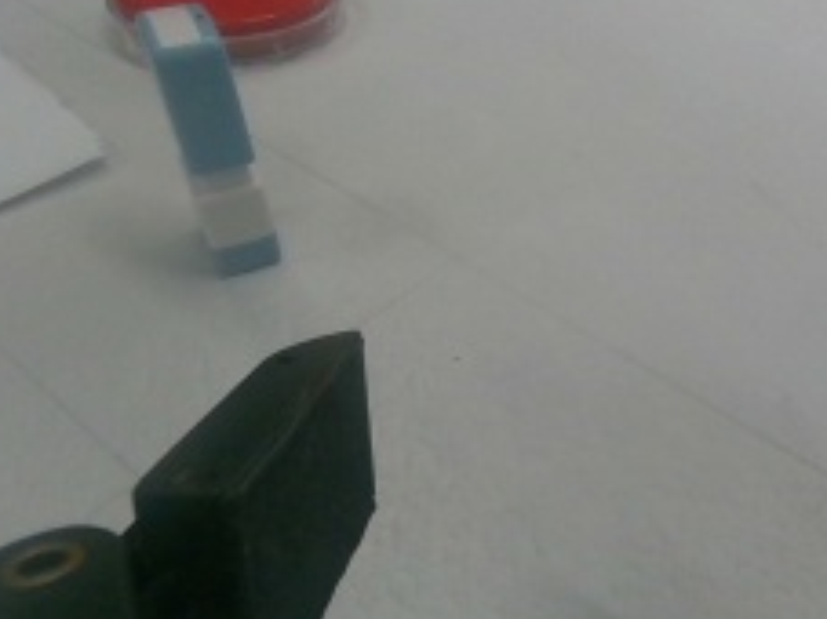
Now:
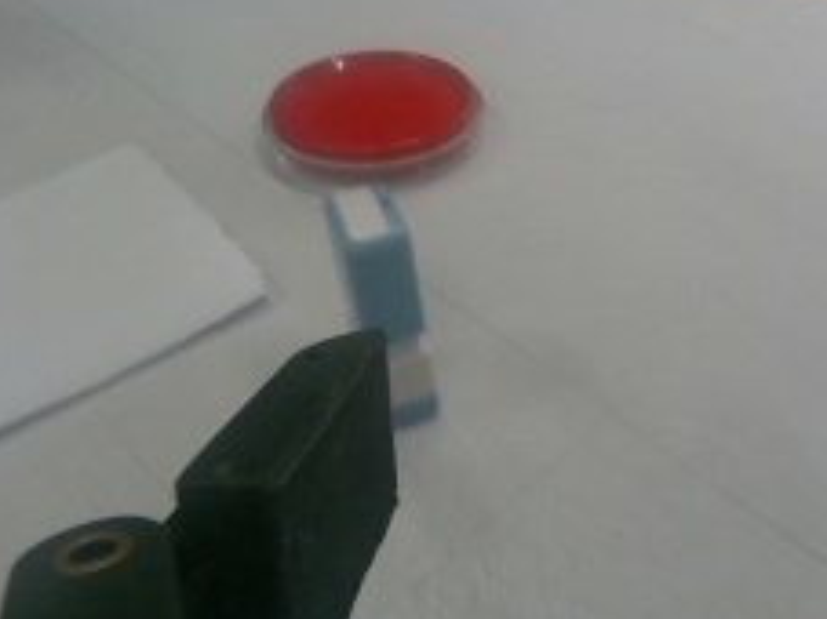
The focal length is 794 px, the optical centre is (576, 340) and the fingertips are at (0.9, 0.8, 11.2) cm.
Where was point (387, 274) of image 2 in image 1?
[201, 89]
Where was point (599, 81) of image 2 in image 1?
out of view
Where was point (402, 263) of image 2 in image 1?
[220, 79]
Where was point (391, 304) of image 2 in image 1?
[210, 124]
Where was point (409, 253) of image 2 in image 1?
[228, 71]
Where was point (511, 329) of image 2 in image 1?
[361, 188]
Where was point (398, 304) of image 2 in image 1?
[220, 127]
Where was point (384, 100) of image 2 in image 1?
out of view
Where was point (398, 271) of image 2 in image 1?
[217, 88]
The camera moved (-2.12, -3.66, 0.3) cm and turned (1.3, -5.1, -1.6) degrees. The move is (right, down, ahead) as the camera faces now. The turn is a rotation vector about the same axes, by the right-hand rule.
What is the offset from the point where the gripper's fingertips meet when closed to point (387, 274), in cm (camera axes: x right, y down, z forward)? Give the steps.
In image 1: (201, 89)
Lens distortion: small
With the camera's turn undone = (201, 89) rotated by (-1.3, 5.1, 1.6) degrees = (293, 108)
Shift in y = 108 - 274 = -166 px
Pixels from centre = 108 - 340 = -232 px
Depth = (focal length * move down - pixels from centre * move ahead) / shift = (794 * (-3.66) - (-232) * 0.3) / (-166) = (-2906.04 - (-69.6)) / (-166) = -2836.44 / (-166) = 17.1 cm
Right of the camera = (x - centre x) * depth / focal length = (387 - 576) * 17.1 / 794 = -4.1 cm
Down from the camera = (y - centre y) * depth / focal length = (274 - 340) * 17.1 / 794 = -1.4 cm
Offset = (right, down, depth) - fingertips = (-4.1, -1.4, 17.1) - (0.9, 0.8, 11.2) = (-5.0, -2.2, 5.9) cm
Between the fingers? no
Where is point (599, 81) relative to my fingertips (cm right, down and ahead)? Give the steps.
In image 1: out of view, so can't triangulate
Estimated depth ~ 33.7 cm
Right of the camera = (x - centre x) * depth / focal length = (599 - 576) * 33.7 / 794 = 1.0 cm
Down from the camera = (y - centre y) * depth / focal length = (81 - 340) * 33.7 / 794 = -11.0 cm
Offset = (right, down, depth) - fingertips = (1.0, -11.0, 33.7) - (0.9, 0.8, 11.2) = (0.1, -11.8, 22.5) cm
Between the fingers? no
